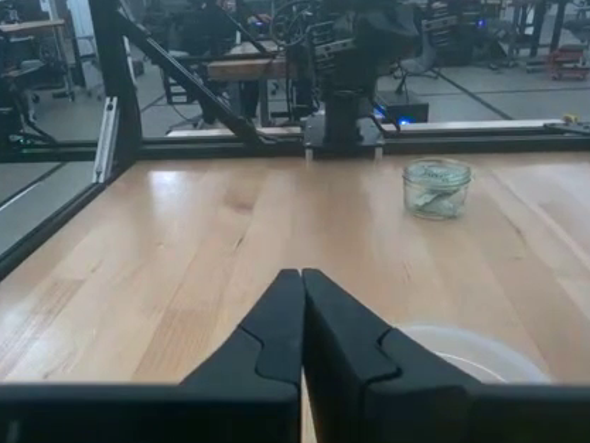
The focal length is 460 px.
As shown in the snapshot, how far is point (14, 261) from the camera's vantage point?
0.458m

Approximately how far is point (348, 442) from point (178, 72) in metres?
0.716

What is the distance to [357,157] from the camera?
2.396ft

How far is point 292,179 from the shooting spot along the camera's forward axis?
0.657 m

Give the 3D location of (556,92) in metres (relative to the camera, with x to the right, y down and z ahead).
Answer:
(2.375, -1.176, 4.388)

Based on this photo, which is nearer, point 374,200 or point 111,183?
point 374,200

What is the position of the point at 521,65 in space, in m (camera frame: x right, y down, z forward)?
(2.344, -1.623, 4.980)

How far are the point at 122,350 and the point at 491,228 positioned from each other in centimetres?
38.6

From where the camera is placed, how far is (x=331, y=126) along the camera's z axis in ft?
2.390

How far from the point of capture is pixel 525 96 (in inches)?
169.27

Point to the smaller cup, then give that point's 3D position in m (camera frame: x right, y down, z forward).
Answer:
(435, 190), at (0.152, -0.034, 0.518)

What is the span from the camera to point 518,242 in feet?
1.551

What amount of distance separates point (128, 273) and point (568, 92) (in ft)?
16.000

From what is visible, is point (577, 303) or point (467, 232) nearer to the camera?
point (577, 303)

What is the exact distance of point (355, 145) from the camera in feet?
2.371

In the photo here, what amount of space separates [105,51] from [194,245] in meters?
0.404

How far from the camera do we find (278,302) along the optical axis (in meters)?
0.082

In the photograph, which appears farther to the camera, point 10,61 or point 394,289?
point 10,61
